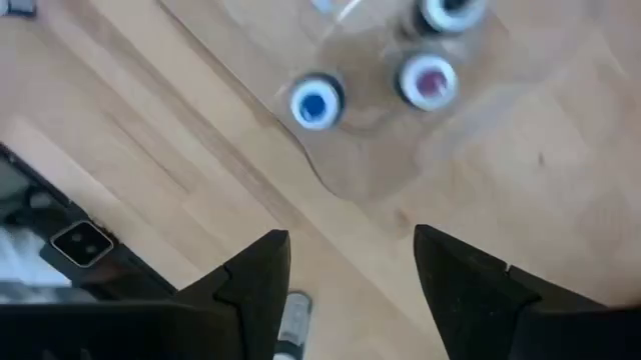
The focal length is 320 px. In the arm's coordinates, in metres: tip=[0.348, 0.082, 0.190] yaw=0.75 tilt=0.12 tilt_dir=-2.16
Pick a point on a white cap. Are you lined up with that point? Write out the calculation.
White cap: pixel (424, 64)
Going straight down, the gripper lands at: (360, 124)
Offset right in the picture ≈ 0.047 m
Offset up in the picture ≈ 0.049 m
Picture right, in the arm's axes = (cos(yaw), sin(yaw)) = (cos(0.75), sin(0.75)) = (0.732, 0.682)
Picture up, in the arm's axes = (-sin(yaw), cos(yaw)) = (-0.682, 0.732)
Move = offset right × picture right + offset up × picture up = 0.047 × (0.732, 0.682) + 0.049 × (-0.682, 0.732) = (0.001, 0.068) m
Target = tip + move = (0.348, 0.082) + (0.001, 0.068) = (0.349, 0.150) m
Length of the move = √(0.001² + 0.068²) = 0.068 m
Lined up (within 0.02 m)? 0.068 ≥ 0.02, so no
